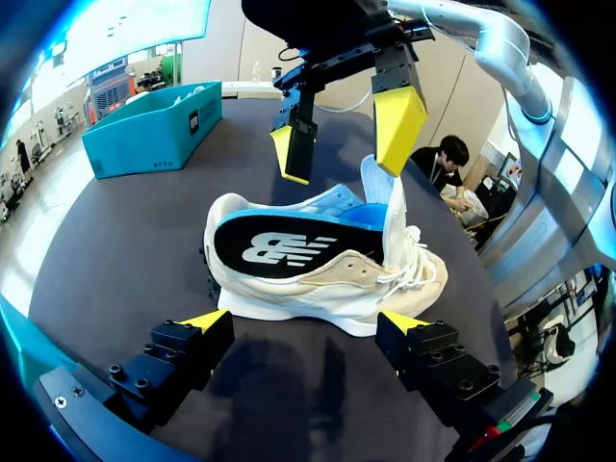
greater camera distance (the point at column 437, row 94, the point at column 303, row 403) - the point at column 437, row 94
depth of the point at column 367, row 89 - 161.0 centimeters
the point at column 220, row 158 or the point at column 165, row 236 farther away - the point at column 220, row 158
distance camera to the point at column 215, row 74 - 152.3 centimeters
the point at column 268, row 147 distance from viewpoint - 45.6 centimeters
